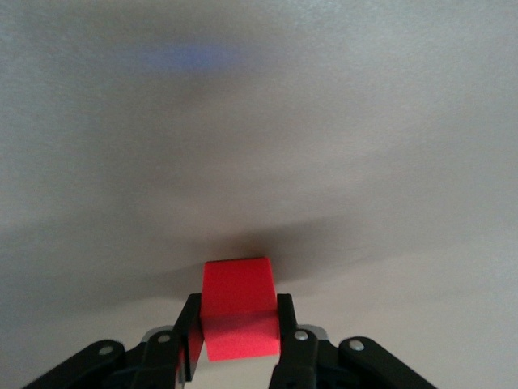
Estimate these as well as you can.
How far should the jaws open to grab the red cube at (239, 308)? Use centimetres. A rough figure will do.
Best guess: 3 cm.

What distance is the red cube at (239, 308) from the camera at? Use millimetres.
Its depth is about 143 mm.

